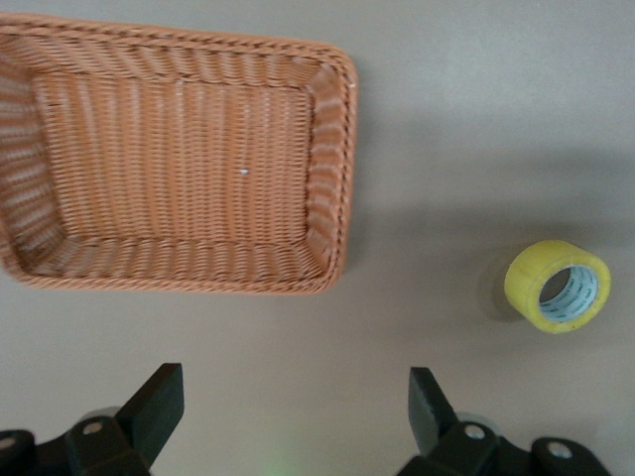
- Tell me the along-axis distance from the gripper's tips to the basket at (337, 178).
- 0.226m
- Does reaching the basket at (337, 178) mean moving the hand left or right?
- right
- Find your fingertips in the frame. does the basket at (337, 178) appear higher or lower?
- higher
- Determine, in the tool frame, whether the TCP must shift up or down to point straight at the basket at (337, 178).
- up
